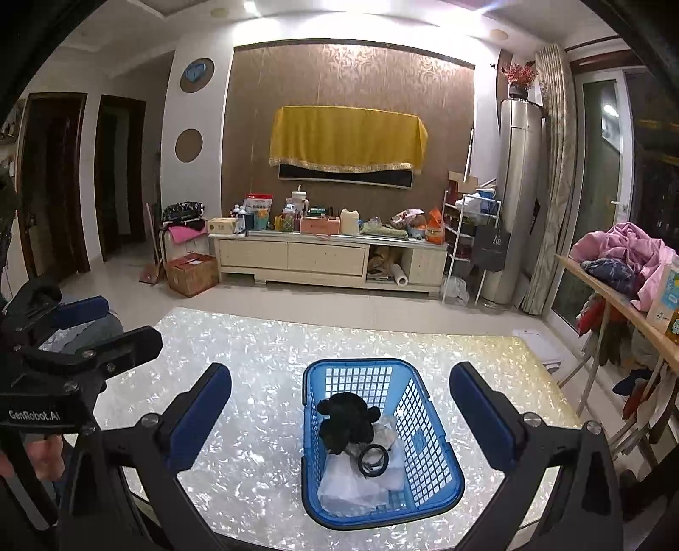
Q: What's the camera depth reading for point (x=300, y=345), in centimetres?
A: 65cm.
Q: What's the camera depth reading for point (x=331, y=418), in centimetres?
A: 34cm.
Q: What's the camera depth reading for point (x=300, y=372), in centimetres?
A: 57cm.
Q: What's the camera depth reading for point (x=513, y=123), in centimetres?
A: 136cm.
Q: What's the camera depth reading for point (x=253, y=407), in centimetres?
A: 45cm.
Q: What's the camera depth reading for point (x=455, y=275), in centimetres?
A: 199cm.
Q: Please report the distance between the lens and point (x=329, y=140). Give it in centimetres.
A: 175cm.
